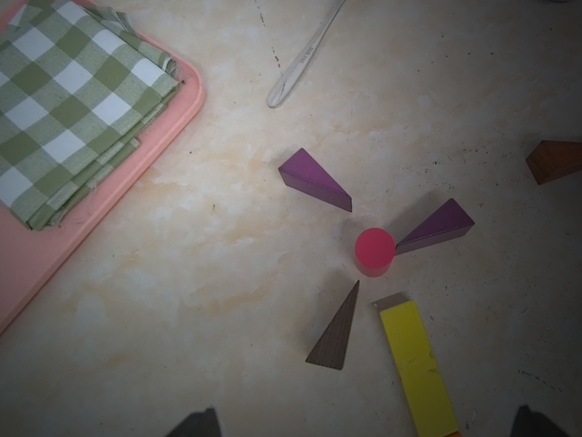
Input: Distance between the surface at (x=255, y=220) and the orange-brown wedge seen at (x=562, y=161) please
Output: 0.256m
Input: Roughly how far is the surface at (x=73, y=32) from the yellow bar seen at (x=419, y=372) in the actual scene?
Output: 0.411m
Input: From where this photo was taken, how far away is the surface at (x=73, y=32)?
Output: 0.359m
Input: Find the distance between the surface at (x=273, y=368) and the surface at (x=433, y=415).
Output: 0.119m
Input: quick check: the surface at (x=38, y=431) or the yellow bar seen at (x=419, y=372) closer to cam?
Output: the yellow bar seen at (x=419, y=372)
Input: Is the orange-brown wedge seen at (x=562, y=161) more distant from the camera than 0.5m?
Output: no
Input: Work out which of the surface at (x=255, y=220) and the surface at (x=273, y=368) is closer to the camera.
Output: the surface at (x=273, y=368)
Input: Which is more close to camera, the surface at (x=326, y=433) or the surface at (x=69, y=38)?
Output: the surface at (x=326, y=433)
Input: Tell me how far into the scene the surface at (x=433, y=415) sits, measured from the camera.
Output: 0.206m
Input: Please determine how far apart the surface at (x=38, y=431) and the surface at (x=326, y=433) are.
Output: 0.206m
